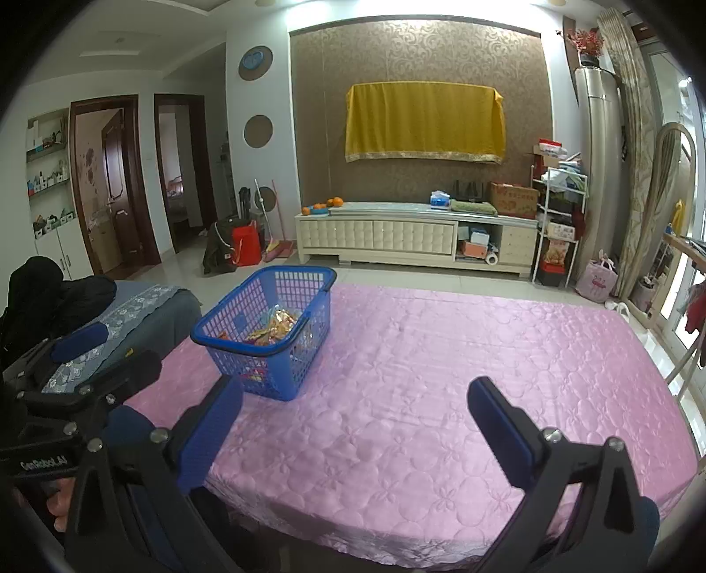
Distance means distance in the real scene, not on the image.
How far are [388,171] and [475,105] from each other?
0.877 meters

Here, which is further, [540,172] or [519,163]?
[519,163]

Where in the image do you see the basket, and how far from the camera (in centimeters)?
(230, 318), 45.8 centimeters

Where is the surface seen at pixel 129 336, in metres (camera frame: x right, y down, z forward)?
(-0.671, 0.109, 0.591)

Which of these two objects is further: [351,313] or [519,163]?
[519,163]

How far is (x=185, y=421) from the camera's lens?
0.072 metres

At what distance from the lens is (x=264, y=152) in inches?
79.00

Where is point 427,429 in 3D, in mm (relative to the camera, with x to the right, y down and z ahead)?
(105, 186, 345)

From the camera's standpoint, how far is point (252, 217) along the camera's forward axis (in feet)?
7.029

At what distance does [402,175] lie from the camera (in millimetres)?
1897

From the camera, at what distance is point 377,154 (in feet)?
5.844

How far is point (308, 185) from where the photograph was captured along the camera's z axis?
2.137 metres

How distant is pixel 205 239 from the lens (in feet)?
9.990

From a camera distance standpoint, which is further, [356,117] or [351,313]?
[356,117]

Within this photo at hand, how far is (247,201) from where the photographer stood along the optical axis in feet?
7.007

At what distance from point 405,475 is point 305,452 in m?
0.137

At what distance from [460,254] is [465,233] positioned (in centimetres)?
15.1

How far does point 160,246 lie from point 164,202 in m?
0.518
